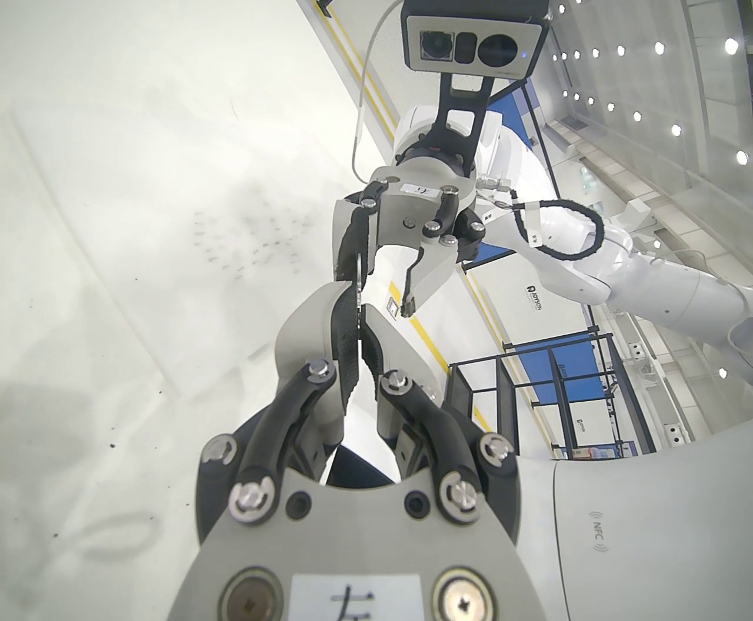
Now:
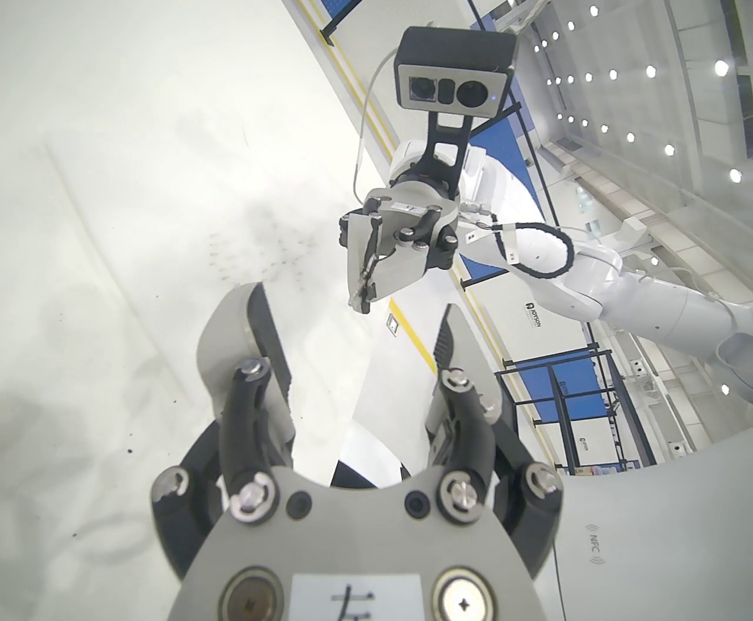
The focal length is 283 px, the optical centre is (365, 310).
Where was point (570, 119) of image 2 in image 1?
[576, 96]
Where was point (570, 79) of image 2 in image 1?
[577, 54]
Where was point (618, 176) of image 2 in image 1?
[624, 156]
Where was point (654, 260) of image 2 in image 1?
[657, 243]
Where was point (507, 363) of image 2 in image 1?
[507, 346]
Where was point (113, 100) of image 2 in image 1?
[86, 66]
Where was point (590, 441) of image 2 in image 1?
[588, 422]
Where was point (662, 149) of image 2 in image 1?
[669, 129]
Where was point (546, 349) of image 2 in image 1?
[546, 332]
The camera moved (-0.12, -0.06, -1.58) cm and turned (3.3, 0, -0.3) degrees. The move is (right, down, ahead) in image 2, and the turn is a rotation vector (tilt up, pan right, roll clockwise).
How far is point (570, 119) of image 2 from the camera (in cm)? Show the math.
Match in image 1: (576, 96)
Lens distortion: too large to triangulate
Depth ≈ 534.7 cm
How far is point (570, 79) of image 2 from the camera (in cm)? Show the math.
Match in image 1: (577, 54)
Lens distortion: too large to triangulate
Depth ≈ 495.0 cm
